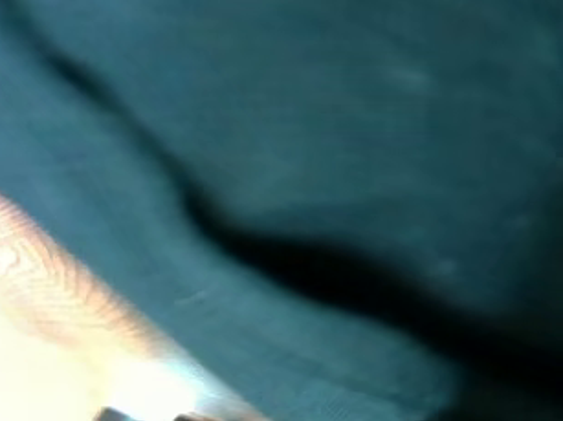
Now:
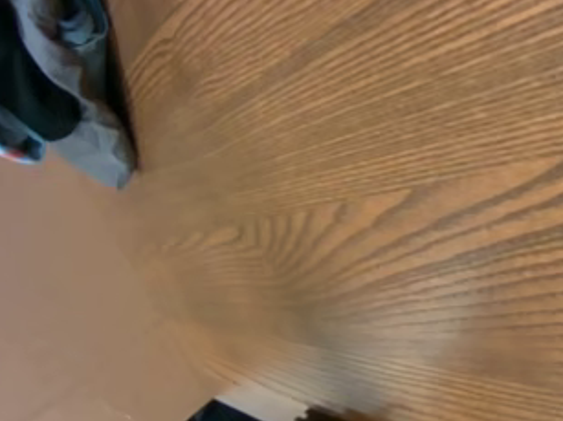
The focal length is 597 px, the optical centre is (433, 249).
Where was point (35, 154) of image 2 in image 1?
out of view
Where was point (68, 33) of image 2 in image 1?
out of view
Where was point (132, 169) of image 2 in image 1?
out of view
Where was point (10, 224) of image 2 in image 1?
out of view
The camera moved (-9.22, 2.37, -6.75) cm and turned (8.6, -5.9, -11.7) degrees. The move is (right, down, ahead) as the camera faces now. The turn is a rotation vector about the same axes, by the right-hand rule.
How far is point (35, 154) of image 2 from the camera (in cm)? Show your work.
Match in image 1: out of view, so can't triangulate
Depth by eye ≈ 53.3 cm
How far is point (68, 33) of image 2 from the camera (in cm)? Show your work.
Match in image 1: out of view, so can't triangulate
Depth by eye ≈ 48.1 cm
